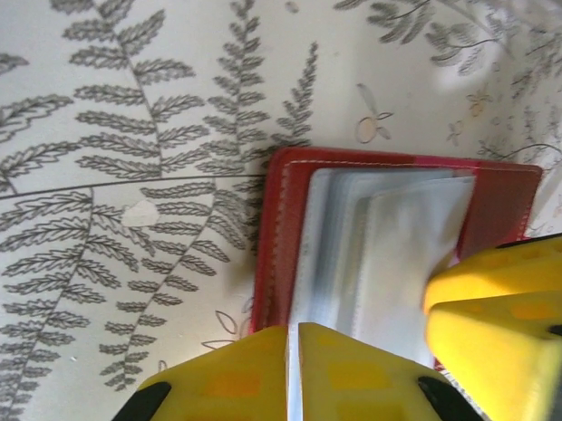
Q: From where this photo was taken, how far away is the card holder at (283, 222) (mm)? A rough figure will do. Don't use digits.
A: ninety millimetres
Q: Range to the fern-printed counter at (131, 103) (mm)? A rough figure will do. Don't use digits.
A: sixty-seven millimetres
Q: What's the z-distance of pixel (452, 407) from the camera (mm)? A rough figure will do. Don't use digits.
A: fifty-four millimetres
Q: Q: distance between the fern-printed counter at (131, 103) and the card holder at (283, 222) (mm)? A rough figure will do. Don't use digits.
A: forty-three millimetres
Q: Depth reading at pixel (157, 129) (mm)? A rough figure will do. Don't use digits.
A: seventy-one millimetres
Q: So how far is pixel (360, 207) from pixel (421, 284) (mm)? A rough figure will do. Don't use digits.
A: fifty millimetres
